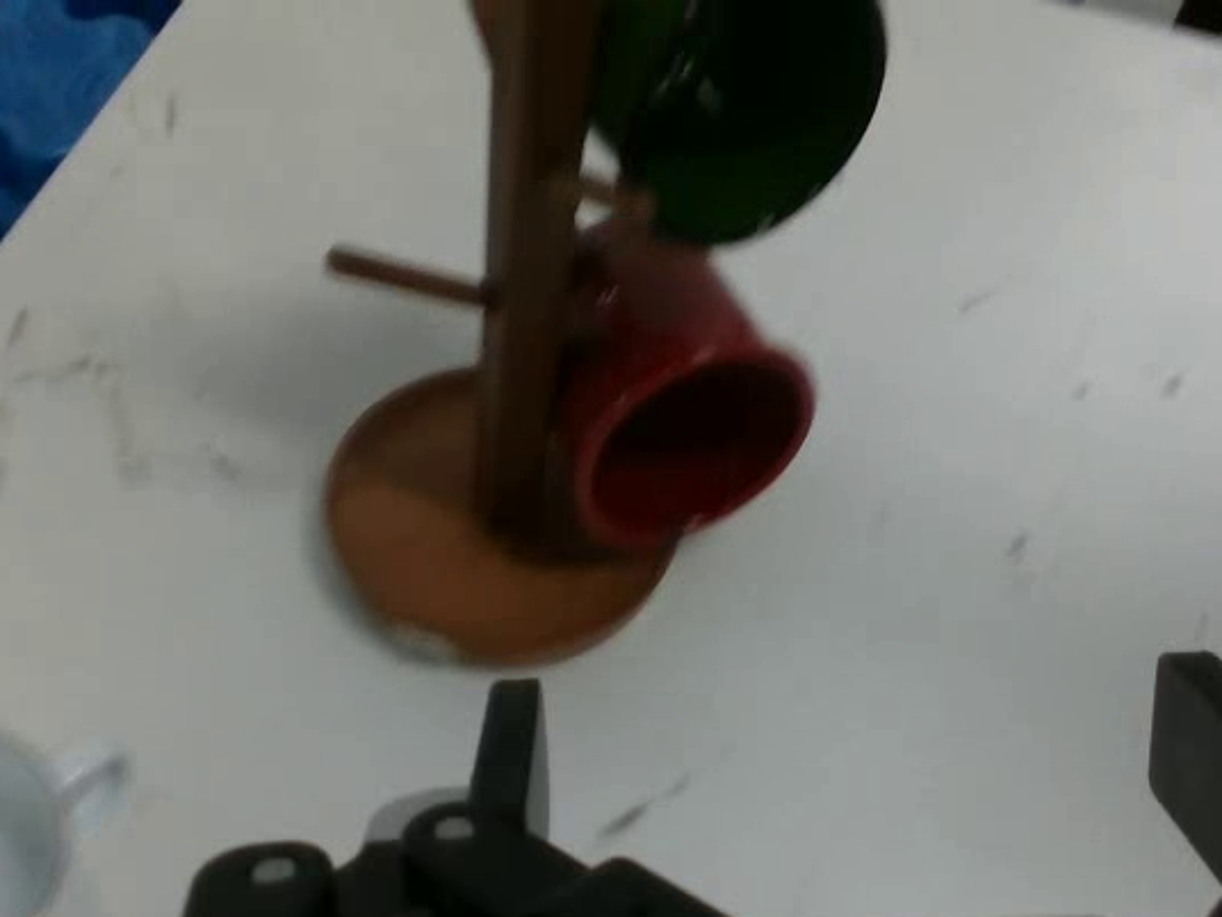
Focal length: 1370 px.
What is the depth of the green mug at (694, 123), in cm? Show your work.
Physical size ≈ 8.0 cm
Edge pixels: (596, 123), (869, 123)
Size in pixels = 869 - 596 = 273 px
Distance from the camera = focal length × physical size / size in pixels = 1370 × 8.0 / 273 = 40.1 cm
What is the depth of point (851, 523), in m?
0.596
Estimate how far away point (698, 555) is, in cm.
57.7
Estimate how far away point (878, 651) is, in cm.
56.3
